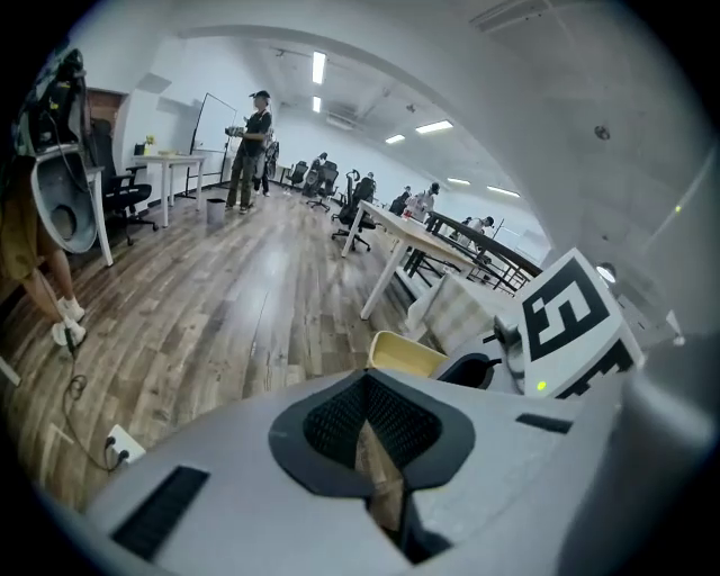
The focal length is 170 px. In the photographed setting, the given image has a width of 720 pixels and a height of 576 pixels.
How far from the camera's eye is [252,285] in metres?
1.184

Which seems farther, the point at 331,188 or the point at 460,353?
the point at 331,188

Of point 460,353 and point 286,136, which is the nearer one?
point 460,353

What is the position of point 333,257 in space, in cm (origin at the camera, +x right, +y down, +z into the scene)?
(-35.3, -36.0, 213.4)

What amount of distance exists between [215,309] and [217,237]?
1087 millimetres

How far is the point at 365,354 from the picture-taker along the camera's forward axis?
3.548 feet

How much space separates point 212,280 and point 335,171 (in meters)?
3.824

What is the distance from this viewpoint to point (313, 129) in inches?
168.44

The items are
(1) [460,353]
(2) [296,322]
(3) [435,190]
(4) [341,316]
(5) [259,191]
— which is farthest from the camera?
(5) [259,191]

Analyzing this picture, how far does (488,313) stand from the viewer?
375 mm

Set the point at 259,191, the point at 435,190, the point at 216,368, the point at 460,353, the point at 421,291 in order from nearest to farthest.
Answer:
1. the point at 460,353
2. the point at 216,368
3. the point at 421,291
4. the point at 435,190
5. the point at 259,191

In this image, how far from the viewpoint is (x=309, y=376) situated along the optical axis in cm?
82.2

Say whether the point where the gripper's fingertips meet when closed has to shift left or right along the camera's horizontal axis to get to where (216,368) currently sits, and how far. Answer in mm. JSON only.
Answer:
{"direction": "left", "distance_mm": 709}

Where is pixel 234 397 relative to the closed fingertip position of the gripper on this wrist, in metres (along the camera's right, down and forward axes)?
(-0.572, 0.448, 0.462)

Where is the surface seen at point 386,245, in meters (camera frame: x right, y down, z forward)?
(0.541, -0.851, 3.591)

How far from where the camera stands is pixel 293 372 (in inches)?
31.41

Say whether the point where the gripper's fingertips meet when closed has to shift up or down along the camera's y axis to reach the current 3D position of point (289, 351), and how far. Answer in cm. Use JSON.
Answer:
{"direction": "down", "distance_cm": 32.5}

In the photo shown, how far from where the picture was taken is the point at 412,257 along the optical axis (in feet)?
7.622

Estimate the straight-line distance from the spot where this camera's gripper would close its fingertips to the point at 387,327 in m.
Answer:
1.340

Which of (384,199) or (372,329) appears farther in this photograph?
(384,199)

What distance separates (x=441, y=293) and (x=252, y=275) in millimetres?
1384

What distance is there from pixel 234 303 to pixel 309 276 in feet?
2.391

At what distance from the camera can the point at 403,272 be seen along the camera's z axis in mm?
2369

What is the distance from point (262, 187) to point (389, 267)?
438.5 centimetres

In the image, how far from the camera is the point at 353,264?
2.169 meters

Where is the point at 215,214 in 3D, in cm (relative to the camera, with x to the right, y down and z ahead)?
(-178.5, -87.0, 162.0)

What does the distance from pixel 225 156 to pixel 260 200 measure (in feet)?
4.328
